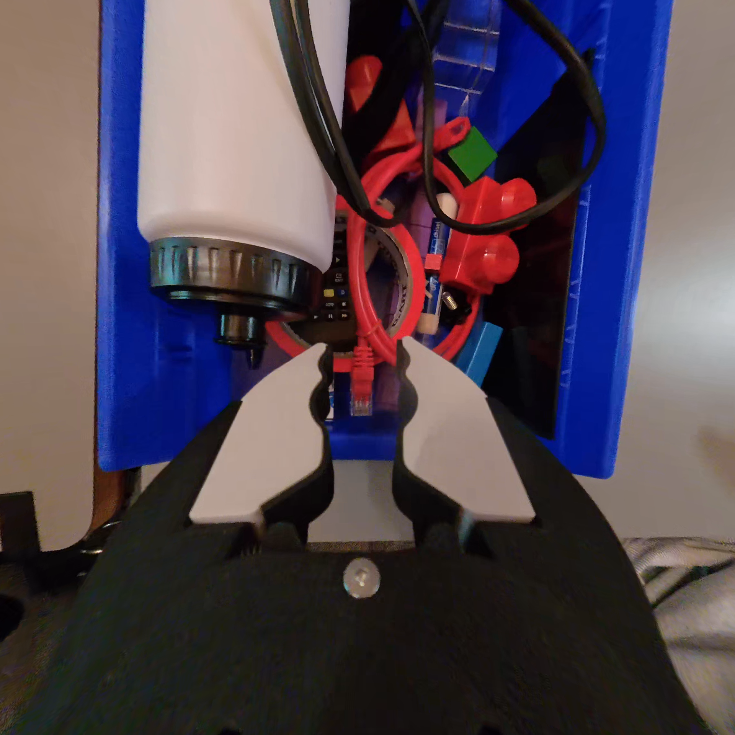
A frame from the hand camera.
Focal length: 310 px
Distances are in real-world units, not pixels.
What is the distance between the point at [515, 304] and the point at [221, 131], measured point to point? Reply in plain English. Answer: Between the point at [515, 304] and the point at [221, 131], the distance is 6.9 inches.
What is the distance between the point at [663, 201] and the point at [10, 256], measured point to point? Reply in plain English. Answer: Between the point at [663, 201] and the point at [10, 256], the distance is 18.2 inches.
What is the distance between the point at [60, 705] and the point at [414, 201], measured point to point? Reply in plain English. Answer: Between the point at [60, 705] and the point at [414, 201], the distance is 9.1 inches.
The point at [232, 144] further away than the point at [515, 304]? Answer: no
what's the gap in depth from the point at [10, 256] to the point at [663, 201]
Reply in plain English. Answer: With the point at [10, 256] set to zero depth, the point at [663, 201] sits at 2.2 inches.
